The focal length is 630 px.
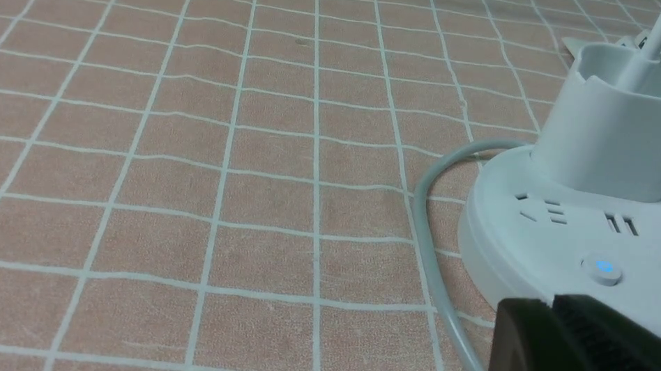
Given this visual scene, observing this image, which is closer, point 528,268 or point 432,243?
point 528,268

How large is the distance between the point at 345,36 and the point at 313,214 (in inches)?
8.09

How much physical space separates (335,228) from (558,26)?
34.4 centimetres

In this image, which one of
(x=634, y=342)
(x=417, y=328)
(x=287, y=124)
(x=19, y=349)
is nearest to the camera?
(x=634, y=342)

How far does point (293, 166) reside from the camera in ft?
1.14

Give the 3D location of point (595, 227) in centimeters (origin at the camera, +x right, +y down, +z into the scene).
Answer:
(12.2, 2.0, 29.7)

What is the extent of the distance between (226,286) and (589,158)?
182 mm

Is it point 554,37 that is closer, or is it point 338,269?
point 338,269

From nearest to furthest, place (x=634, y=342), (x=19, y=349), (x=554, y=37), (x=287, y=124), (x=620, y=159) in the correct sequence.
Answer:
(x=634, y=342)
(x=19, y=349)
(x=620, y=159)
(x=287, y=124)
(x=554, y=37)

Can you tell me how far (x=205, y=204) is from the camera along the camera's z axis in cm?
31.2

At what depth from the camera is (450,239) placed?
0.32 m

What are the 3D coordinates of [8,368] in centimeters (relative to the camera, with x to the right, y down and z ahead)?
(-11.8, 6.8, 22.9)

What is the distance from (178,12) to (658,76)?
0.32 m

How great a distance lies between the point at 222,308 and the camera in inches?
10.42

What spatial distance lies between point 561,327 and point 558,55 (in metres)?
0.45

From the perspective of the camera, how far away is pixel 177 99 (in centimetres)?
37.8

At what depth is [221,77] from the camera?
1.329 ft

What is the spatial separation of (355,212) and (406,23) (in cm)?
24.2

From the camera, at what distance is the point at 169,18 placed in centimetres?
45.6

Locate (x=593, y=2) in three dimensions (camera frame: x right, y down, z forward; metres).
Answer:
(0.248, -0.174, 0.608)

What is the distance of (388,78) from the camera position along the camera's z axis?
44.0cm

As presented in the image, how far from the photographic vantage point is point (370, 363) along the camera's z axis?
256 millimetres

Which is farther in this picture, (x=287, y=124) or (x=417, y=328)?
(x=287, y=124)
